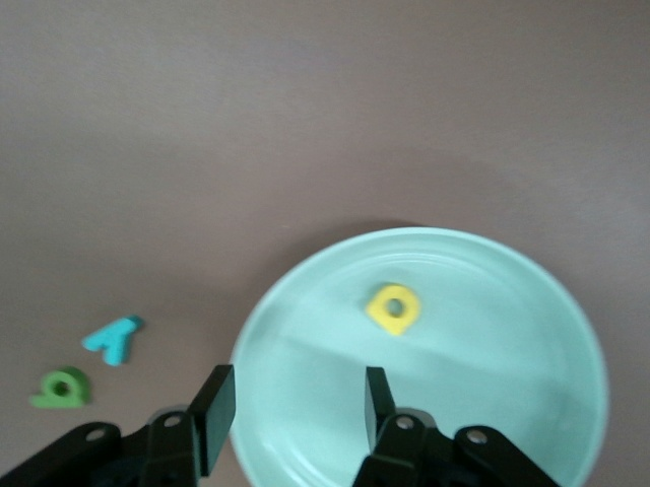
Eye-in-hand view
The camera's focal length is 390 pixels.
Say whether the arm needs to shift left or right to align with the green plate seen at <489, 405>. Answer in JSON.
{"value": "right"}
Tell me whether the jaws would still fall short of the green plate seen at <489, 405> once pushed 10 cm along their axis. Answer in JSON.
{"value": false}
